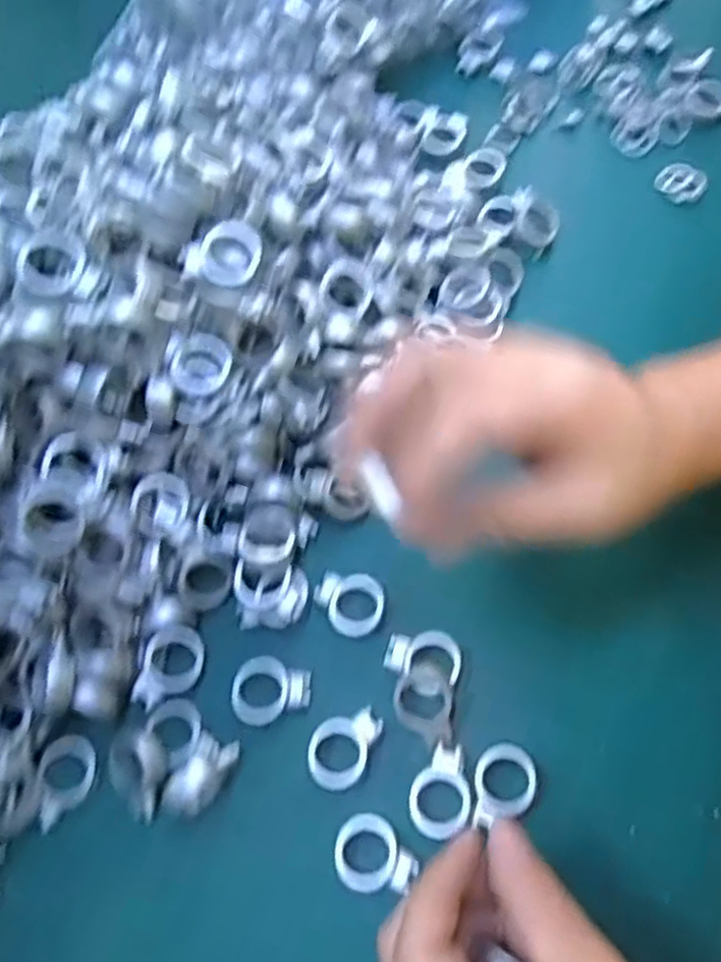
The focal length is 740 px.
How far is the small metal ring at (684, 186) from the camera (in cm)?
44.9
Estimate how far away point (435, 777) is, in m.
0.309
